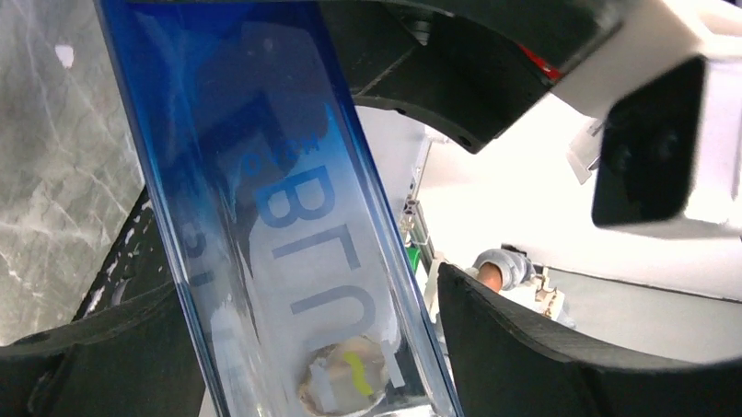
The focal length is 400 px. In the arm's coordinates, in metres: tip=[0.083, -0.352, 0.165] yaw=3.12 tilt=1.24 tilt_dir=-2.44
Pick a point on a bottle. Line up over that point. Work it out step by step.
Bottle: pixel (323, 367)
Where the gripper would land: (79, 227)
Offset right in the image ~ -0.049 m, after correcting for the viewing angle (in raw pixels, the point is right of the landing spot)
Offset up in the image ~ -0.007 m
Image right, in the arm's axes = (cos(yaw), sin(yaw)) = (cos(3.12), sin(3.12)) = (-1.000, 0.022)
Image up, in the arm's axes = (-sin(yaw), cos(yaw)) = (-0.022, -1.000)
Move = offset right * image right + offset up * image up = -0.049 * (-1.000, 0.022) + (-0.007) * (-0.022, -1.000) = (0.049, 0.006) m
Target = tip + move = (0.083, -0.352) + (0.049, 0.006) = (0.132, -0.346) m
Length of the move = sqrt(0.049**2 + 0.006**2) = 0.049 m
Lined up to begin with (within 0.02 m)? 0.049 >= 0.02, so no
